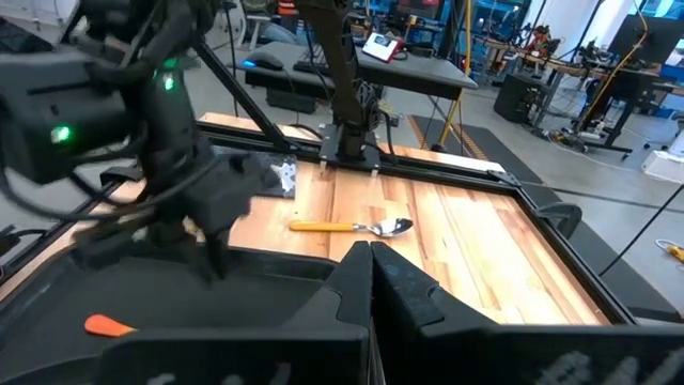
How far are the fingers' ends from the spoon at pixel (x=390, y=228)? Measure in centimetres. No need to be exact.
roughly 44 cm

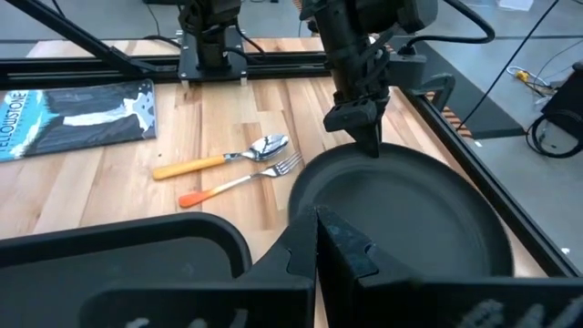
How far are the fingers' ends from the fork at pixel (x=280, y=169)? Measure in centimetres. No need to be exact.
roughly 31 cm

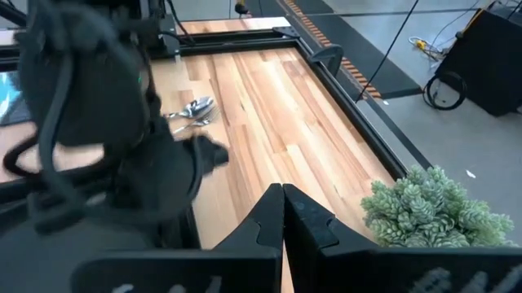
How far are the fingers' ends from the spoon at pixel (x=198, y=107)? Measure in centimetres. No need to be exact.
roughly 42 cm

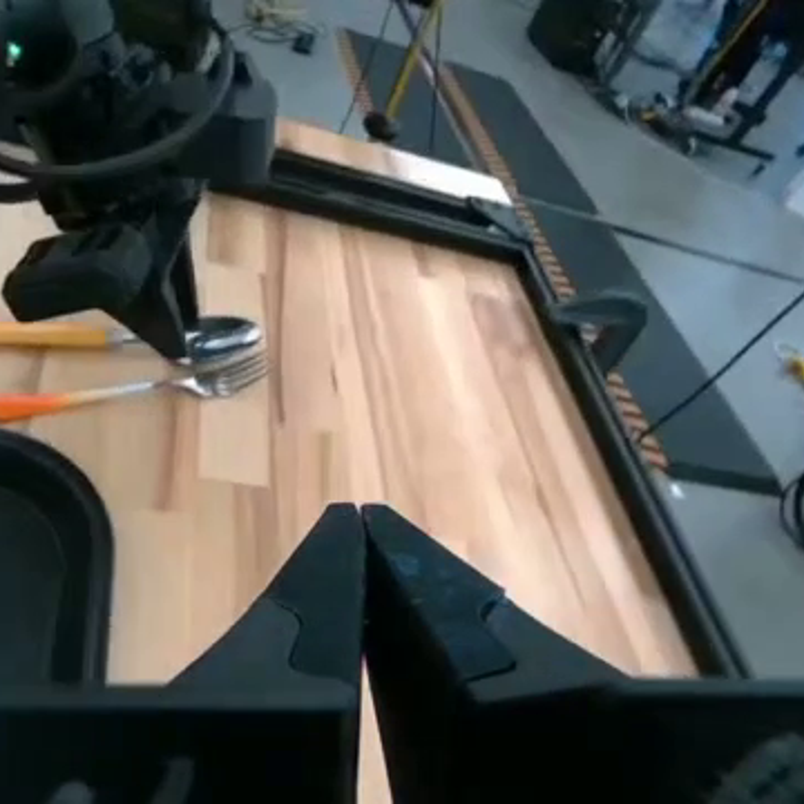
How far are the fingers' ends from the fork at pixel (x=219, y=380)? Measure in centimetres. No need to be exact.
roughly 35 cm

